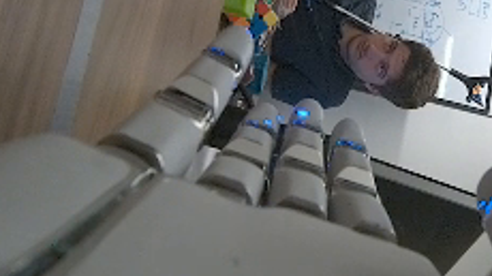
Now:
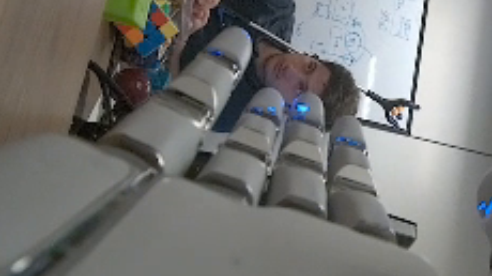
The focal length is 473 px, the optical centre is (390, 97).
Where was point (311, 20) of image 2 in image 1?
[390, 1]
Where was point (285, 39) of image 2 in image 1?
[367, 20]
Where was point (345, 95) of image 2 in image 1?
[425, 73]
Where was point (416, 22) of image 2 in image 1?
out of view
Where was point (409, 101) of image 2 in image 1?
[491, 79]
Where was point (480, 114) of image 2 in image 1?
out of view
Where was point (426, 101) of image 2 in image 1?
out of view
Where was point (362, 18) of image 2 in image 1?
out of view
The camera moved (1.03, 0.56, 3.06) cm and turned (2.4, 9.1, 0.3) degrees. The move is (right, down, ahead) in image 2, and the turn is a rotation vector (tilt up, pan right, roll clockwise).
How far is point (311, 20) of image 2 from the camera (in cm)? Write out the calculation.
Match in image 1: (390, 1)
Lens distortion: small, but non-square pixels can throw off triangulation
Depth ≈ 204.4 cm
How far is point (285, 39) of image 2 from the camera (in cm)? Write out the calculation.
Match in image 1: (367, 20)
Lens distortion: small, but non-square pixels can throw off triangulation
Depth ≈ 148.7 cm
